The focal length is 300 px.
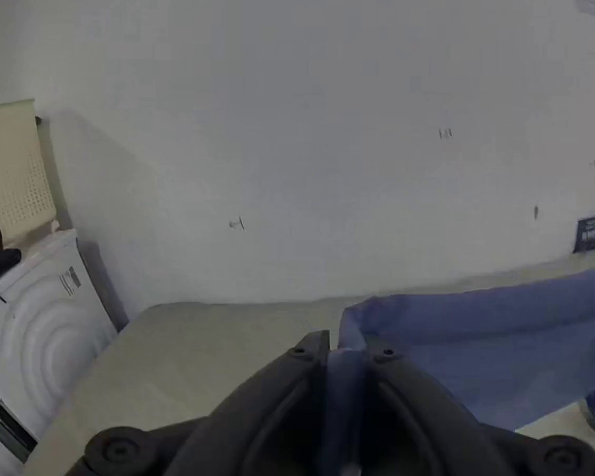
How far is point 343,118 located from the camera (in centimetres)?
73.6

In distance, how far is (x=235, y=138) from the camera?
0.79 m

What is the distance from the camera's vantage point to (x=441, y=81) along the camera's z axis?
2.159ft

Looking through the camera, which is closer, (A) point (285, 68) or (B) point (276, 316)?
(A) point (285, 68)

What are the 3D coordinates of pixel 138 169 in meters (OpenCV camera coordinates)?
(-0.521, -0.208, 0.873)

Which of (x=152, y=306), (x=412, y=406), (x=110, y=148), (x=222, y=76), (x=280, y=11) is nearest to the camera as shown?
(x=412, y=406)

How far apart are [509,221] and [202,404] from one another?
1.00m

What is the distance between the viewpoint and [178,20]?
66.7 centimetres

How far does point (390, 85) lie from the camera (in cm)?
68.3

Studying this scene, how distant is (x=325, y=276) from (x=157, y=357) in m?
0.56

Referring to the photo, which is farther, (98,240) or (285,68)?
(98,240)

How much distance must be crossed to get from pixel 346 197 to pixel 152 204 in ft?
2.05

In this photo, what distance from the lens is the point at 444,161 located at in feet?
2.45

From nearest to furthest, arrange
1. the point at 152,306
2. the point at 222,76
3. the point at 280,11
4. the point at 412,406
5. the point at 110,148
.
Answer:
the point at 412,406 < the point at 280,11 < the point at 222,76 < the point at 110,148 < the point at 152,306

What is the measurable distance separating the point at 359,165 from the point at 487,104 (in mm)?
419

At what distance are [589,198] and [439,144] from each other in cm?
67.1

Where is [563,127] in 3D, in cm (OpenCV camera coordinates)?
(84.0, -34.4, 63.9)

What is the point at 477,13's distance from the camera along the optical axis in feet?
1.83

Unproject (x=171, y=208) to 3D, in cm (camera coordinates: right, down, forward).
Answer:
(-40.8, -8.7, 91.0)

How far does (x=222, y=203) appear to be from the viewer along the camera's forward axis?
0.88 meters

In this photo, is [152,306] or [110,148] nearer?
[110,148]

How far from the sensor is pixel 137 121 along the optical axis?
808 millimetres

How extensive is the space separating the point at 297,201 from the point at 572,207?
0.96 meters
